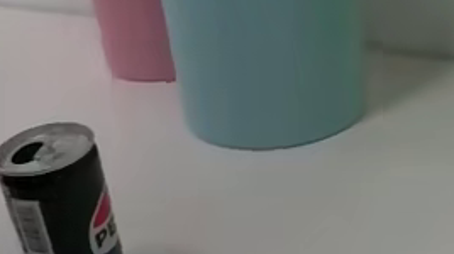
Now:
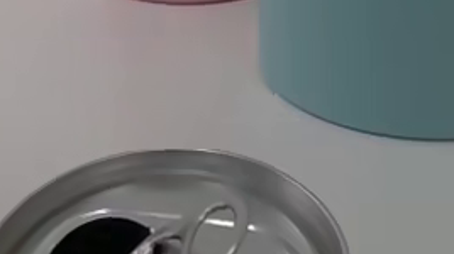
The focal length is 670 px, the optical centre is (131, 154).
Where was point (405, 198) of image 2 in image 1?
[235, 178]
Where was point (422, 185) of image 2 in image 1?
[247, 172]
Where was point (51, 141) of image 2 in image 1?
hidden
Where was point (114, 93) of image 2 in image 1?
[100, 134]
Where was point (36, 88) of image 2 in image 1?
hidden
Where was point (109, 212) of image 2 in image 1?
[37, 141]
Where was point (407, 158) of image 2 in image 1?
[245, 160]
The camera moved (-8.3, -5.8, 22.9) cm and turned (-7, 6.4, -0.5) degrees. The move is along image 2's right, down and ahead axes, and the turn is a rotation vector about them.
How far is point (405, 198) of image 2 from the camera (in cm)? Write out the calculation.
Match in image 1: (235, 178)
Lens distortion: small
Corrected for the turn = (235, 178) rotated by (7, -6.4, 0.5) degrees = (160, 97)
Shift in x = 160 - 405 = -245 px
Pixels from centre = 160 - 131 = 29 px
Depth = (focal length * move right - pixels from centre * move ahead) / shift = (670 * (-8.3) - 29 * 22.9) / (-245) = (-5561 - 664.1) / (-245) = -6225.1 / (-245) = 25.4 cm
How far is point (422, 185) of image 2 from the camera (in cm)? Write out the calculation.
Match in image 1: (247, 172)
Lens distortion: small
Corrected for the turn = (247, 172) rotated by (7, -6.4, 0.5) degrees = (171, 91)
Shift in x = 171 - 422 = -251 px
Pixels from centre = 171 - 131 = 40 px
Depth = (focal length * move right - pixels from centre * move ahead) / shift = (670 * (-8.3) - 40 * 22.9) / (-251) = (-5561 - 916) / (-251) = -6477 / (-251) = 25.8 cm
